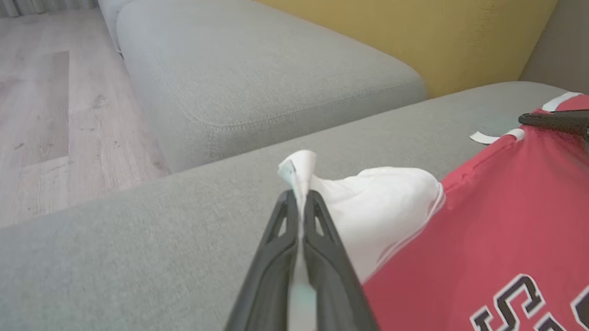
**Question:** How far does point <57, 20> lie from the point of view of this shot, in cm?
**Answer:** Point <57, 20> sits about 229.2cm away.

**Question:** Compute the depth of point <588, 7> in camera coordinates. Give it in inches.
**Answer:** Somewhere near 24.3in.

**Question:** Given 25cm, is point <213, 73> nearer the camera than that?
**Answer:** no

